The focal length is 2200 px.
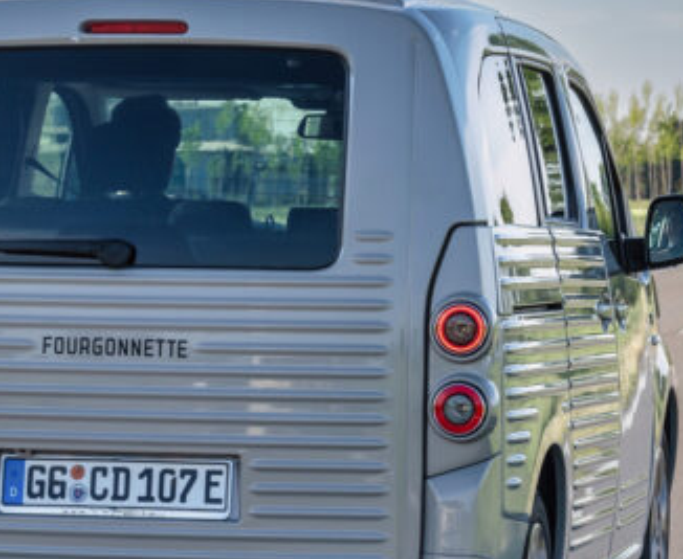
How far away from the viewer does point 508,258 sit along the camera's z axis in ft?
17.6

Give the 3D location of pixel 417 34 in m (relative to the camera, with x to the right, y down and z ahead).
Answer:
(0.18, -0.58, 5.25)

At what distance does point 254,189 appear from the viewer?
522 centimetres

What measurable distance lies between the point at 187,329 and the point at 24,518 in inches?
23.5

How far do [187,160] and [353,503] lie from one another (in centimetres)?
92

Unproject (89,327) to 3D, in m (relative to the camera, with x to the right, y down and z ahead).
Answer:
(-0.59, 0.11, 5.14)

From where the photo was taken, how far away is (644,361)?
7367 mm

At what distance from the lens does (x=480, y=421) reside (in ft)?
16.8

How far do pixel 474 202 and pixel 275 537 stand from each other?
0.91m

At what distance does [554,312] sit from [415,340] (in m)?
0.83

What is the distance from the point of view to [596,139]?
295 inches

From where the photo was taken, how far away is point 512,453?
5.30 meters

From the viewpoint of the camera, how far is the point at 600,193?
7291 millimetres

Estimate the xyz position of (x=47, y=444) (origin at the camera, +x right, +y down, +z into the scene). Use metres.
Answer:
(-0.69, 0.39, 5.15)

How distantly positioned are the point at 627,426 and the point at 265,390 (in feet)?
6.96

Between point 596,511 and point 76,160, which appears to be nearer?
point 76,160

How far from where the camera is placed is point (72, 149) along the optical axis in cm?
541

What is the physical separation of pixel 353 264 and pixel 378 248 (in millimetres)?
70

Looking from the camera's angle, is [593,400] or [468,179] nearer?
[468,179]

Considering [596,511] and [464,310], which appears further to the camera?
[596,511]

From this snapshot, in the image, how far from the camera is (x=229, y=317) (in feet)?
16.7
